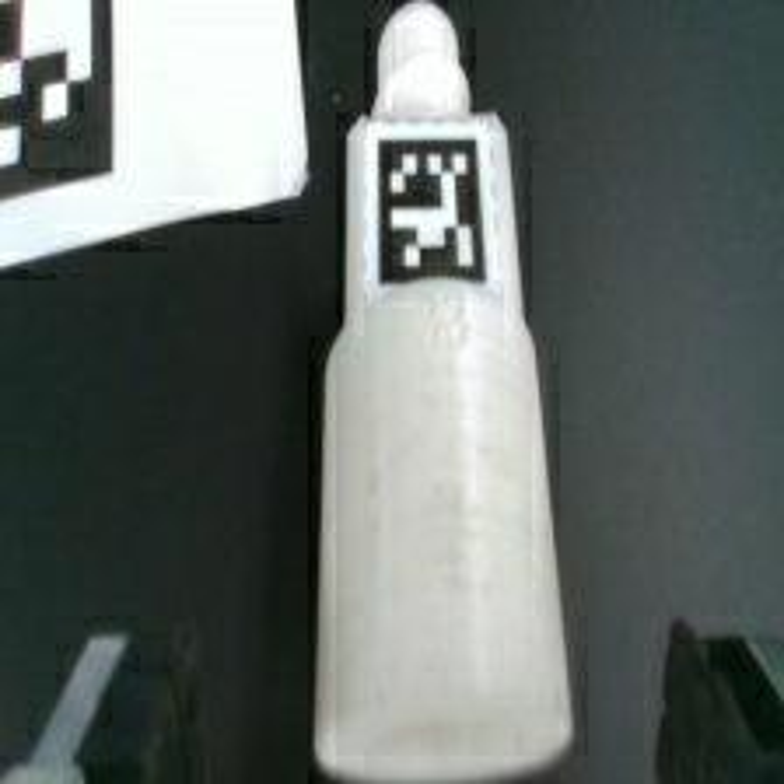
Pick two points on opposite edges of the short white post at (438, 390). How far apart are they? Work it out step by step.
Physical size ~ 3.7 cm
Edge pixels: (327, 390), (537, 390)
Size in pixels = 537 - 327 = 210 px
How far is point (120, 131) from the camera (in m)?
0.142
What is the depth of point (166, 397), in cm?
13.1
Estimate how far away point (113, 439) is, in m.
0.128
